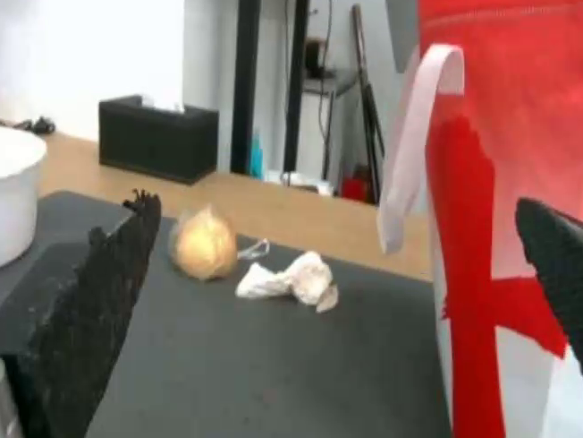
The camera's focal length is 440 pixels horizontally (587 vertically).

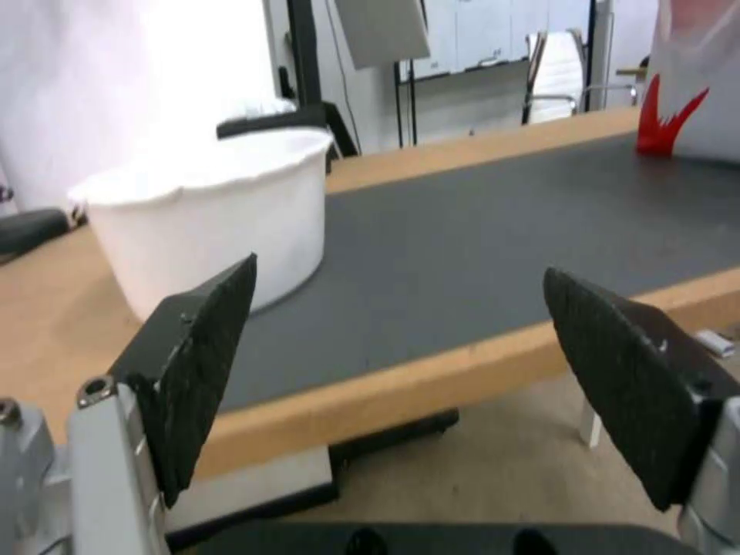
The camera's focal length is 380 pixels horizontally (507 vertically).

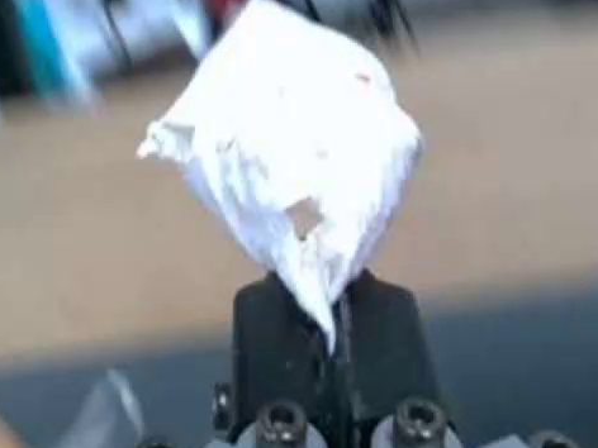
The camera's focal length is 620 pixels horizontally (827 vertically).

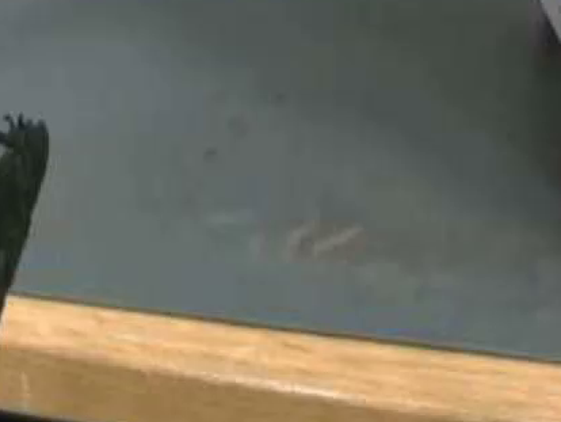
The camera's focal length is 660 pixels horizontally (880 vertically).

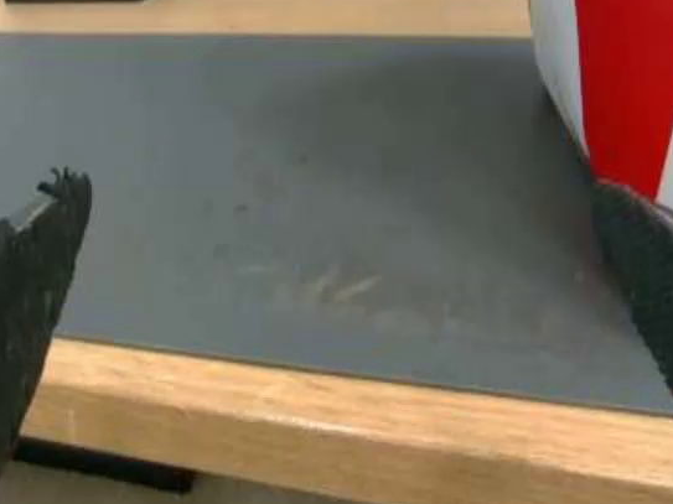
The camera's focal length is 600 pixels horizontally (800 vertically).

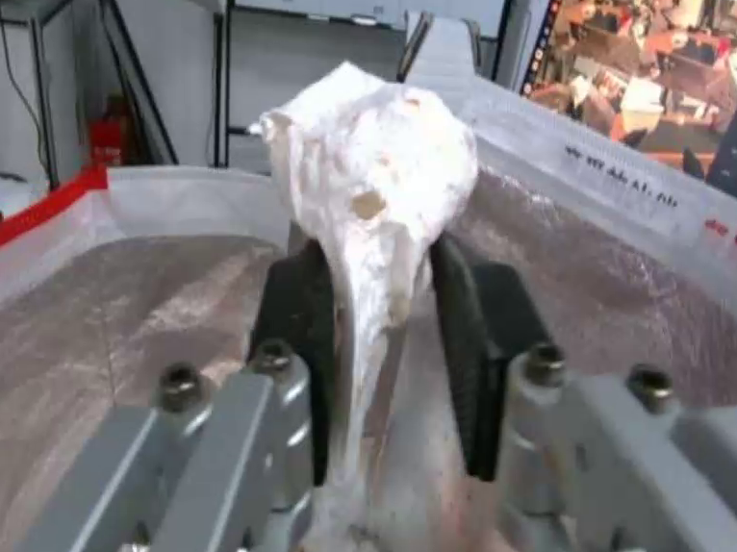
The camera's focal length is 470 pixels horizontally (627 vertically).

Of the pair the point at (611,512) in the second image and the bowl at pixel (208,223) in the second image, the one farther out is the point at (611,512) in the second image.
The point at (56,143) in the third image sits 48.0 cm from the camera.
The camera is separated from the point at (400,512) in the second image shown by 108.9 cm.
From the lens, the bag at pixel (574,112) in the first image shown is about 21.9 cm away.
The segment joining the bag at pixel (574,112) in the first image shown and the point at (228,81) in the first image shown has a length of 100.1 cm.
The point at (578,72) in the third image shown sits 48.2 cm from the camera.
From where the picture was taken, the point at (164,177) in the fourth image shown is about 30.8 cm away.
